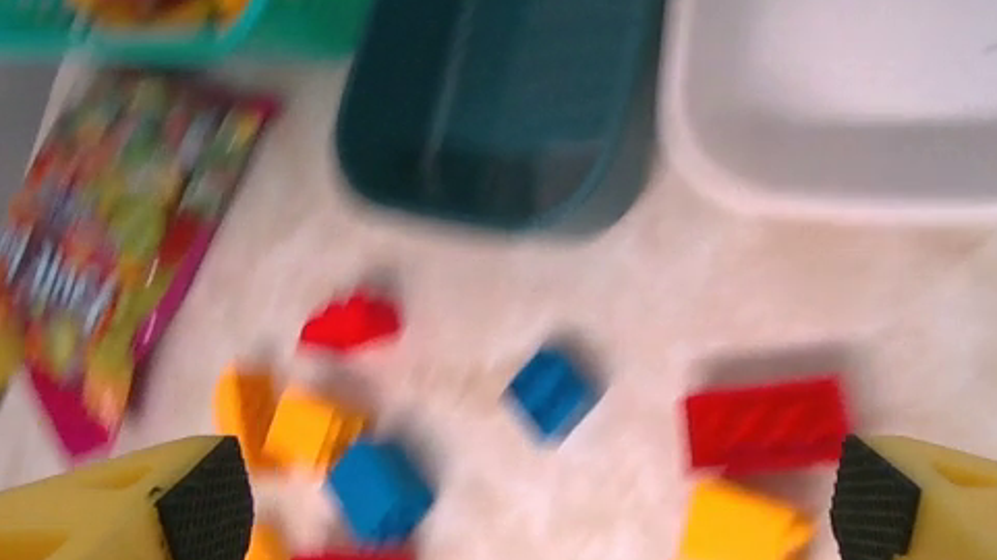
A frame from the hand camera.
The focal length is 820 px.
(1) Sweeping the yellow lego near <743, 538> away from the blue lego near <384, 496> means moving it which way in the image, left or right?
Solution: Right.
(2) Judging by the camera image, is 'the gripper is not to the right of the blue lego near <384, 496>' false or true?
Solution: False.
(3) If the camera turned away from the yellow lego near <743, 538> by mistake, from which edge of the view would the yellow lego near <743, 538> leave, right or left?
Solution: Right.
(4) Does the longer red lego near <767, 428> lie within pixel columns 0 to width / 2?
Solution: No.
